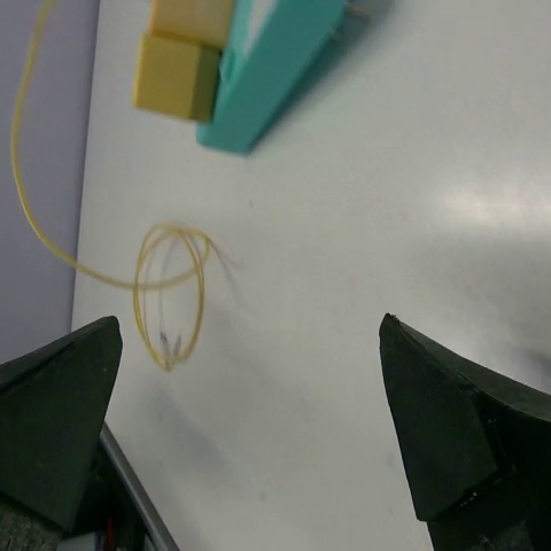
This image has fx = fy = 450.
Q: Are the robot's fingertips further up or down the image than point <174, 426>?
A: up
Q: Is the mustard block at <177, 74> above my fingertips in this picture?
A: yes
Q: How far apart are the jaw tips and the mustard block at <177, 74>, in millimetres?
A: 174 millimetres
